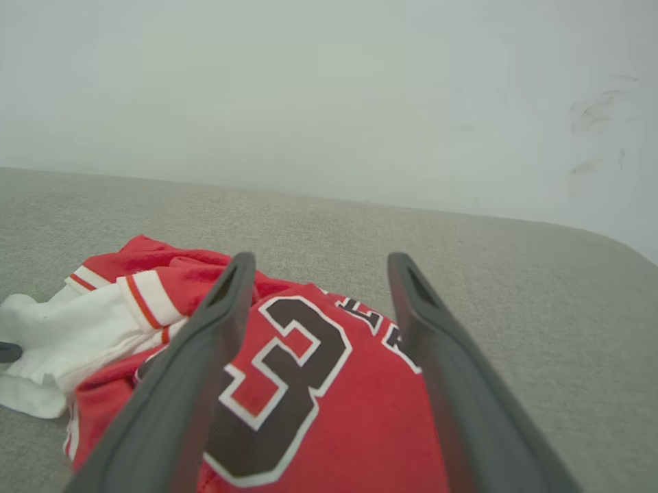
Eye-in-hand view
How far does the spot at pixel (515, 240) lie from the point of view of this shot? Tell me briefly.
Looks like 37.3 cm.

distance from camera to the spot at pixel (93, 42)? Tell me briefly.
The camera is 53.4 cm from the spot at pixel (93, 42).

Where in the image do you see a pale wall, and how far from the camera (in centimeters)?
(318, 103), 55.4 cm

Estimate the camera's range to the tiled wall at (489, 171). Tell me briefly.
There isn't a tiled wall in this view.

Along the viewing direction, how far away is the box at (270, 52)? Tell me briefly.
I can't find the box in this picture.

